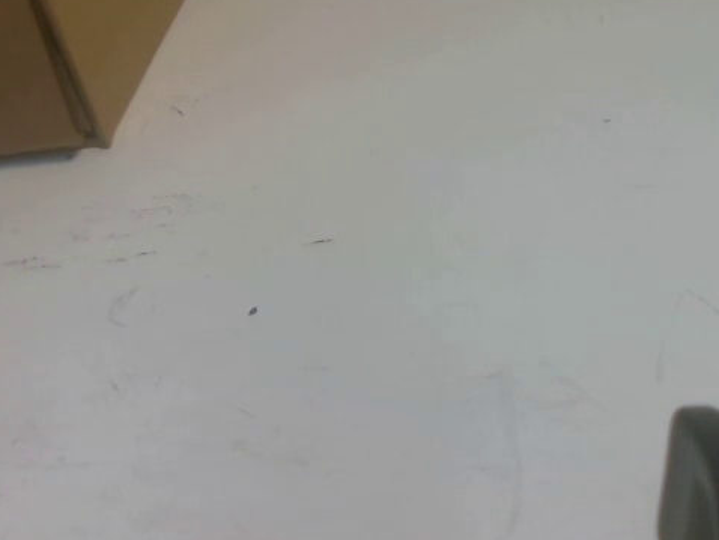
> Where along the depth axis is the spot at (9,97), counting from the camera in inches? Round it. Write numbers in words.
Eighteen inches
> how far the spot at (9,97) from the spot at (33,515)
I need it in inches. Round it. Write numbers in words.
Ten inches
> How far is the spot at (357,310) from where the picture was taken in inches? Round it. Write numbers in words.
Fourteen inches
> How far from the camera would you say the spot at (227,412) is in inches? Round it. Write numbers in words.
Thirteen inches
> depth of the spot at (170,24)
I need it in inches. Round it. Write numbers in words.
Twenty-four inches
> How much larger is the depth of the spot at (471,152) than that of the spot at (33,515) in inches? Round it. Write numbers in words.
Five inches
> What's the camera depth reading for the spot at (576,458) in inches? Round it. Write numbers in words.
Eleven inches
